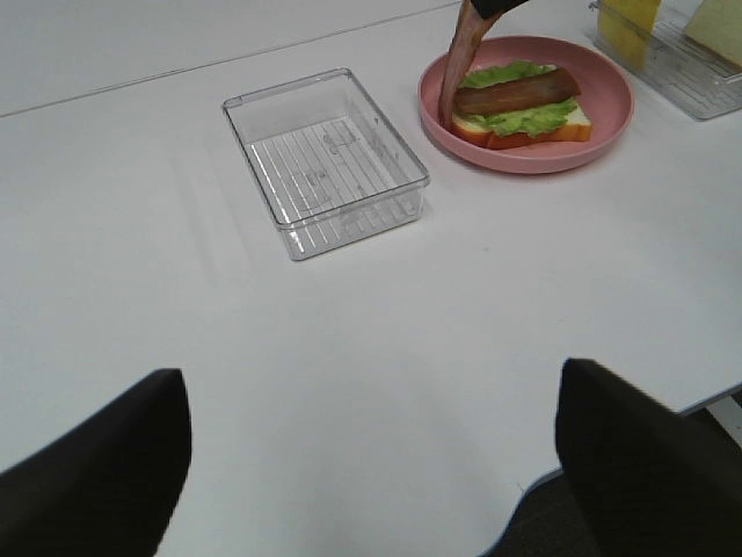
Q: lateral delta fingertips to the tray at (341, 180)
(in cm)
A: Left by 2.0 cm.
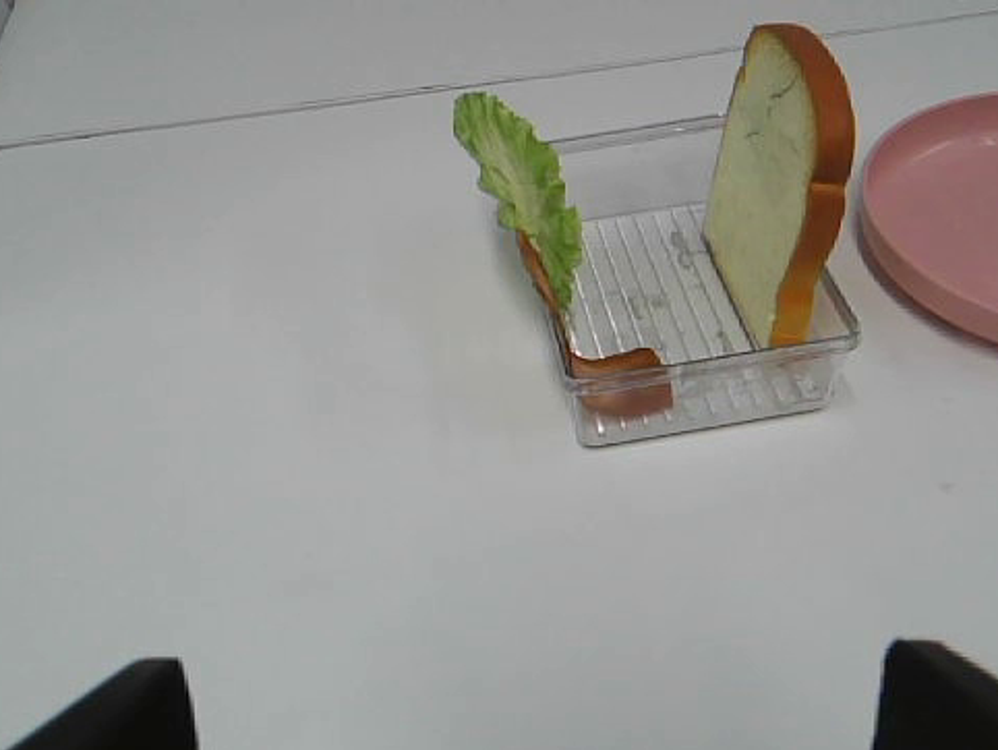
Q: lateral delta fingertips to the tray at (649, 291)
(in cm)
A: Right by 7.1 cm.
